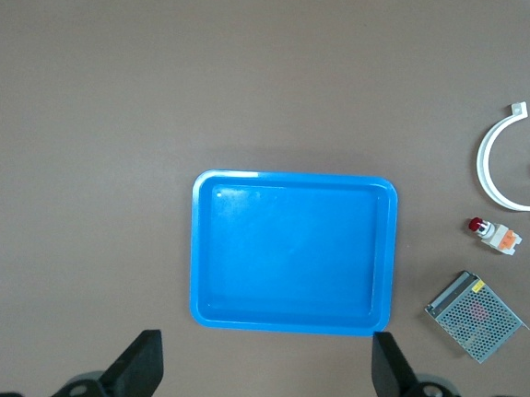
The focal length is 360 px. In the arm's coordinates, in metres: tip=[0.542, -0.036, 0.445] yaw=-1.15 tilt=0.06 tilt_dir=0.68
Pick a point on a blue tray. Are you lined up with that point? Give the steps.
Blue tray: pixel (291, 253)
Going straight down, the gripper lands at: (288, 245)
Gap right in the picture ≈ 0.005 m
Gap up in the picture ≈ -0.013 m
Picture right, in the arm's axes = (cos(yaw), sin(yaw)) = (cos(-1.15), sin(-1.15)) = (0.408, -0.913)
Picture up, in the arm's axes = (-sin(yaw), cos(yaw)) = (0.913, 0.408)
Move = gap right × picture right + gap up × picture up = 0.005 × (0.408, -0.913) + (-0.013) × (0.913, 0.408) = (-0.010, -0.010) m
Target = tip + move = (0.542, -0.036) + (-0.010, -0.010) = (0.532, -0.046) m
Length of the move = √((-0.010)² + (-0.010)²) = 0.014 m
Lined up (within 0.02 m)? 0.014 < 0.02, so yes
